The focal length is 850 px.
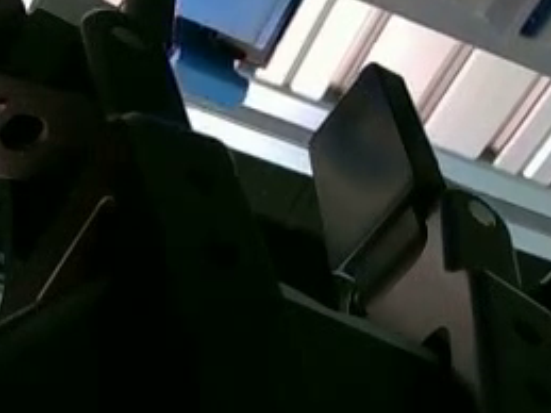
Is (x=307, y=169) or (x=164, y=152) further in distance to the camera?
(x=307, y=169)

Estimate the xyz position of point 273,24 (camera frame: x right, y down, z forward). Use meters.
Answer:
(0.000, -0.036, 0.167)

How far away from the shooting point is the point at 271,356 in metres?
0.08

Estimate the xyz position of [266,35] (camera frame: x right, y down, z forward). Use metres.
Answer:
(-0.002, -0.035, 0.168)

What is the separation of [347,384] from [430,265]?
3.4 cm

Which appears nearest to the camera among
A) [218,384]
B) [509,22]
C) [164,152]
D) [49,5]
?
[218,384]

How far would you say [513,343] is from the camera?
0.10m

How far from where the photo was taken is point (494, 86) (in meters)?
0.36

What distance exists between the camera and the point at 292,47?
346mm

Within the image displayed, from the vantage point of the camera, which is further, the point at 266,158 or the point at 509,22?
the point at 266,158

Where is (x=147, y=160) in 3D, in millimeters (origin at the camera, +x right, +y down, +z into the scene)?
(-14, -5, 89)

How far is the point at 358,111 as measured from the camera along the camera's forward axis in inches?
6.12

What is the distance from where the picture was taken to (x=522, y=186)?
1.310ft

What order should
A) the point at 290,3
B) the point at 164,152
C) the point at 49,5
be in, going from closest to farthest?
the point at 164,152, the point at 49,5, the point at 290,3

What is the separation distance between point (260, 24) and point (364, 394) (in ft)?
0.32

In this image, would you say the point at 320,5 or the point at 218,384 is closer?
the point at 218,384

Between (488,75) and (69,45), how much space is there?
0.28 m

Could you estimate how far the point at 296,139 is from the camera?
0.38 m

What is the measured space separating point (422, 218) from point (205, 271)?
0.06 metres

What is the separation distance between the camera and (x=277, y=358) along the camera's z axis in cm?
7.6

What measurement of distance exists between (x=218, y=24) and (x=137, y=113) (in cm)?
6.9

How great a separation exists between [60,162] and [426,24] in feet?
0.84

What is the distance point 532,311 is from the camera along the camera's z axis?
0.344 feet
